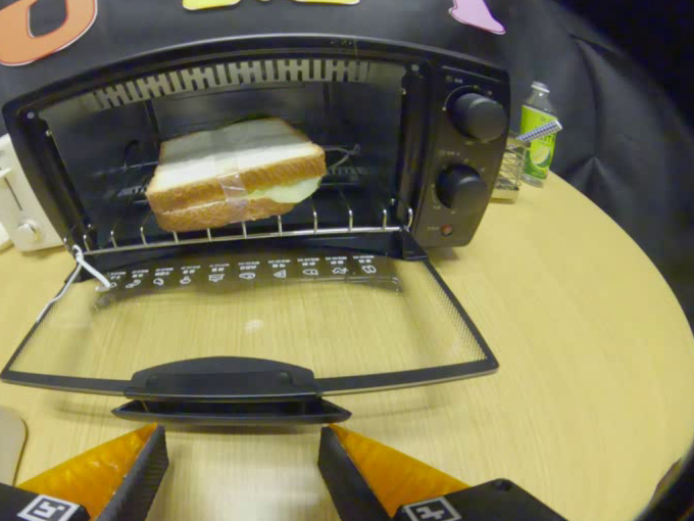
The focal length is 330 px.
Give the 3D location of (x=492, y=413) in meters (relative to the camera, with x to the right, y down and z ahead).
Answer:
(0.095, 0.096, 0.170)

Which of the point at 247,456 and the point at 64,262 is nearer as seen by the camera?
the point at 247,456

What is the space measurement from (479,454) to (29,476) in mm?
252

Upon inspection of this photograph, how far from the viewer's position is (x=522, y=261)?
331mm

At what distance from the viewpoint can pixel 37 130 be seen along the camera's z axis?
0.13m

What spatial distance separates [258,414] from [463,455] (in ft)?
0.37

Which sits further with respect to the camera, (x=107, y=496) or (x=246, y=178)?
(x=246, y=178)

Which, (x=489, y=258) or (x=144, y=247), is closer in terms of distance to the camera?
(x=144, y=247)

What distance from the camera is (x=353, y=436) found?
124 millimetres

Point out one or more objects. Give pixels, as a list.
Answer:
- wire rack (332, 221)
- pale wooden counter (566, 338)

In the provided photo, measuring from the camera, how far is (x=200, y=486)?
0.360ft

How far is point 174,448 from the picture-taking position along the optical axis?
0.12 m

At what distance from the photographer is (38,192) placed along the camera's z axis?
0.514 feet

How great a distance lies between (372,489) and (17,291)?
36.2cm

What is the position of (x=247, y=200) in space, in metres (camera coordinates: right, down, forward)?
(-0.052, -0.039, 0.176)

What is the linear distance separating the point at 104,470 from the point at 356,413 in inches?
5.04

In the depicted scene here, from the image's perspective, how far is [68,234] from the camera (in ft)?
0.60

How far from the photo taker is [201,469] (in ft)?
0.39
